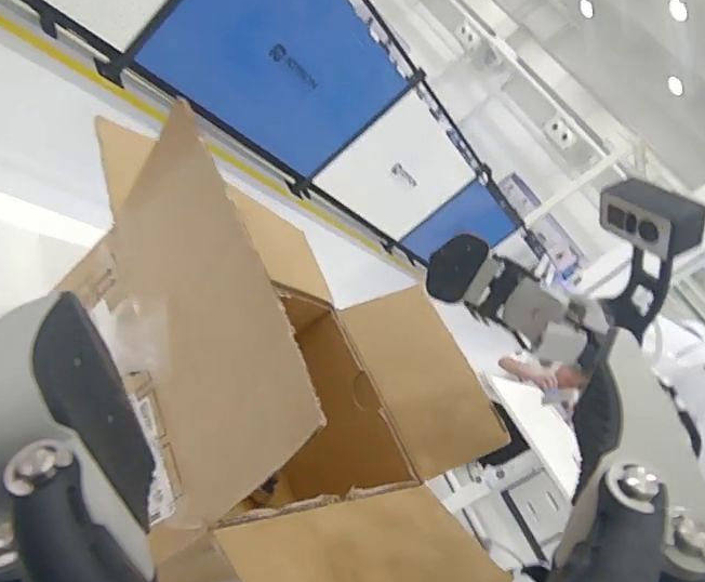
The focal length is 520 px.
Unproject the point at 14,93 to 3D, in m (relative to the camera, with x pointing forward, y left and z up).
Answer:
(1.788, 1.199, 0.701)

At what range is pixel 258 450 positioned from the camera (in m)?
0.264

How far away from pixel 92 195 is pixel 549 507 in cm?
300.5

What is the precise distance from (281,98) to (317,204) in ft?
3.474

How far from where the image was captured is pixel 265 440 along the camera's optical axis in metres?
0.263

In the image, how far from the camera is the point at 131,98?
8.314ft

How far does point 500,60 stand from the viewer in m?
7.025

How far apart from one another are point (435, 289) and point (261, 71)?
2.810 meters

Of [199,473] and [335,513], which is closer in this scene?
[199,473]

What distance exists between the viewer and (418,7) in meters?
6.877

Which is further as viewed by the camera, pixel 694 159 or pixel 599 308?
pixel 694 159

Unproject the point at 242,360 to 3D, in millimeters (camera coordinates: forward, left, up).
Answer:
(284, 60, -39)

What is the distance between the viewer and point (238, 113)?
9.930ft

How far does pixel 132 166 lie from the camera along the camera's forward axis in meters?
0.436

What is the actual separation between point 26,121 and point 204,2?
3.710 ft

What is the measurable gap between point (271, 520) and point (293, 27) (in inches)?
113.82

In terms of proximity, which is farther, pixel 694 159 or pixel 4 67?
pixel 694 159

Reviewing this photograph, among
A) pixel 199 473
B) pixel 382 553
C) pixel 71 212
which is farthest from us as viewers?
pixel 71 212

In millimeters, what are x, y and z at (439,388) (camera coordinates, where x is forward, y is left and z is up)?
(600, -102, -114)

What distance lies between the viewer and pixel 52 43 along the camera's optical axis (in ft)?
7.330

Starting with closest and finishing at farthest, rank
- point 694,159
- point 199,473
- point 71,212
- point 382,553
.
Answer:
point 199,473, point 382,553, point 71,212, point 694,159

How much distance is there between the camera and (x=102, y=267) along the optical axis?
1.221 feet

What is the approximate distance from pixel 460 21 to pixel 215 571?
7.804m
